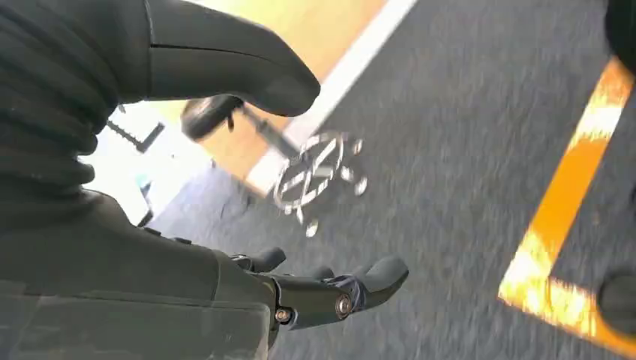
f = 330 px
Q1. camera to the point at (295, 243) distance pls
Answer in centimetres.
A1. 103.2 cm

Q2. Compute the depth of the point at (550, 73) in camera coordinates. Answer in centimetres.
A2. 74.3 cm

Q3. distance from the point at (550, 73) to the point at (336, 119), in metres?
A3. 0.728 m

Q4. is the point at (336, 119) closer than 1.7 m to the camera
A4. Yes

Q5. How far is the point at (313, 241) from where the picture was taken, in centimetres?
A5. 97.9 cm

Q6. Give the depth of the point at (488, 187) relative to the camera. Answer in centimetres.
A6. 68.9 cm

